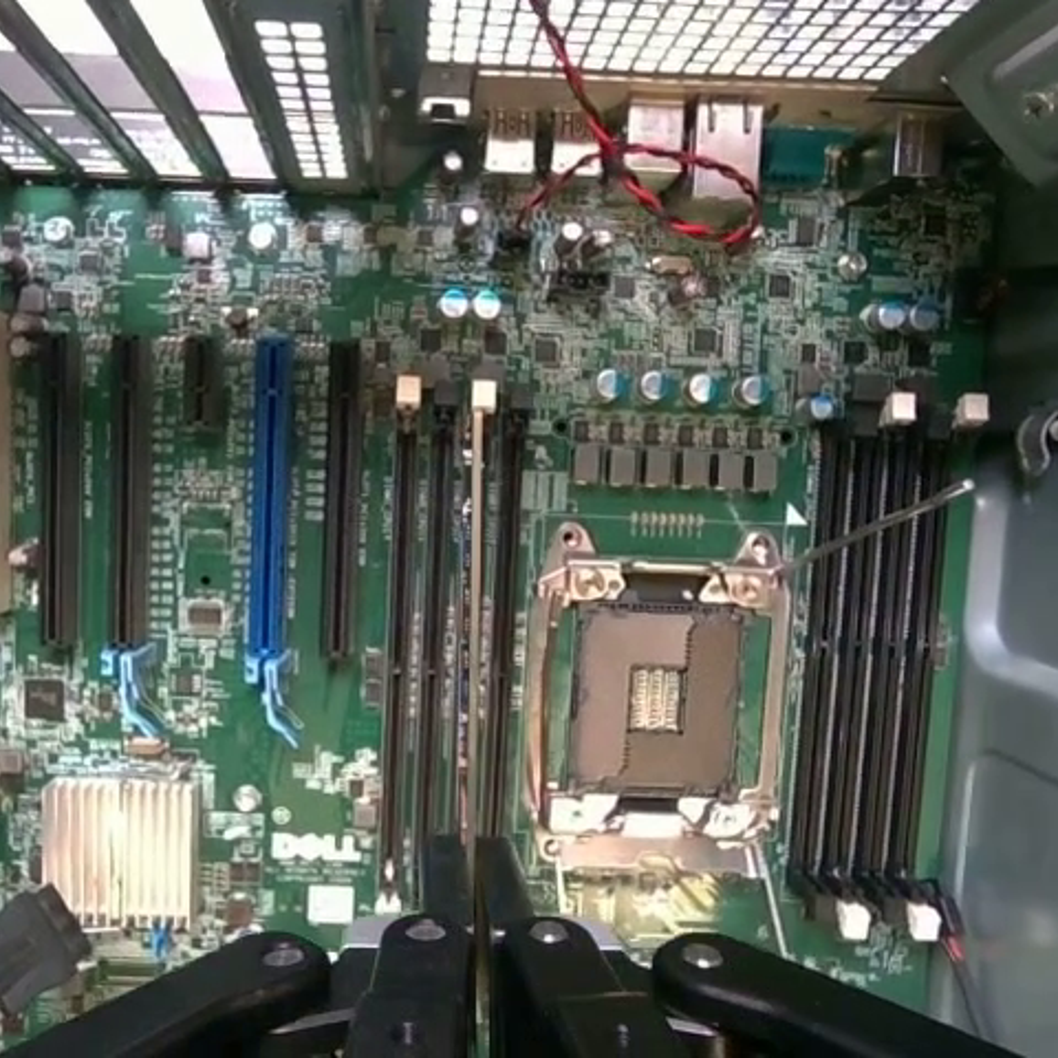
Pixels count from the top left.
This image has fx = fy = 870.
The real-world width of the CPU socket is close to 8cm.
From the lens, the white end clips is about 23cm away.
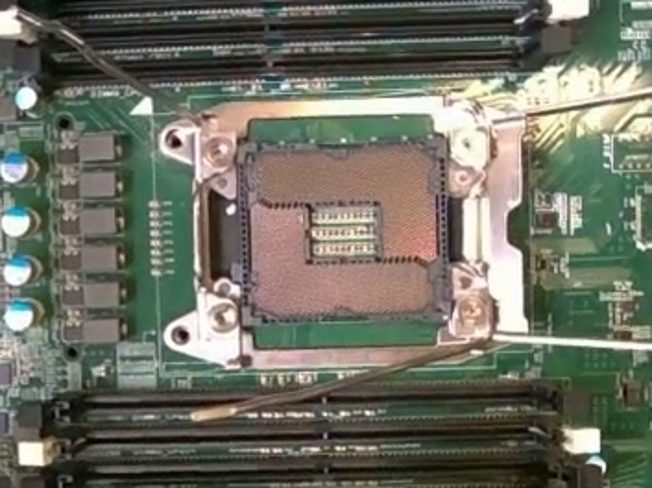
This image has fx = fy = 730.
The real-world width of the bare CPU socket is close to 6cm.
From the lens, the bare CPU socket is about 21cm away.
